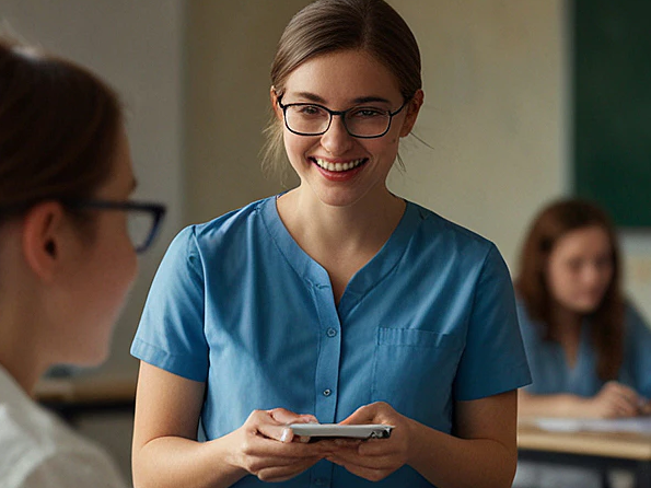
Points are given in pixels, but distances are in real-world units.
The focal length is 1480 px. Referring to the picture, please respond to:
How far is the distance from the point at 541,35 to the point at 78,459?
4983 mm

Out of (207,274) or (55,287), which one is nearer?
(55,287)

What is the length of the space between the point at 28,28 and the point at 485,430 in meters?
3.76

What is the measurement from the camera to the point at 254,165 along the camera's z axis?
6.12 metres

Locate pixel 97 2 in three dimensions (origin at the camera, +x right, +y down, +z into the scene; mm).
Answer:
(-868, -922, 5672)

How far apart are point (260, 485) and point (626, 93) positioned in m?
3.95

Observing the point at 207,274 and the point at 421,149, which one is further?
the point at 421,149

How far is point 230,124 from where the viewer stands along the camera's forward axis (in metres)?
6.07

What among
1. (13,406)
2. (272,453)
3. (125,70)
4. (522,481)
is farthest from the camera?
(125,70)

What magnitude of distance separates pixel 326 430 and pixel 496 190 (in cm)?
432

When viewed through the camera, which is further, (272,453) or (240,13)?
(240,13)

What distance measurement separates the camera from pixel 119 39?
5734 millimetres

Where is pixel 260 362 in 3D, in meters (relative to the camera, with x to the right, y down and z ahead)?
(-0.09, 0.17, 2.07)

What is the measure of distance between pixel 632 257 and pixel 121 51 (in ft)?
7.01

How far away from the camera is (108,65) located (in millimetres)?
5702

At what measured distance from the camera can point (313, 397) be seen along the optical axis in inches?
81.8

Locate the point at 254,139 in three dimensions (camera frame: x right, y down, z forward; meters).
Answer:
(-0.29, -0.43, 6.13)

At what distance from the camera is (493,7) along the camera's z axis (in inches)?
239

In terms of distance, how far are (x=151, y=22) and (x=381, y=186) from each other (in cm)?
384

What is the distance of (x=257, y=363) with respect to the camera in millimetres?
2065

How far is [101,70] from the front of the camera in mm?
5687

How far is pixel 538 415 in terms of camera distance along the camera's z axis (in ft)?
14.2

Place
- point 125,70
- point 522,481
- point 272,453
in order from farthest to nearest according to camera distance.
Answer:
point 125,70, point 522,481, point 272,453
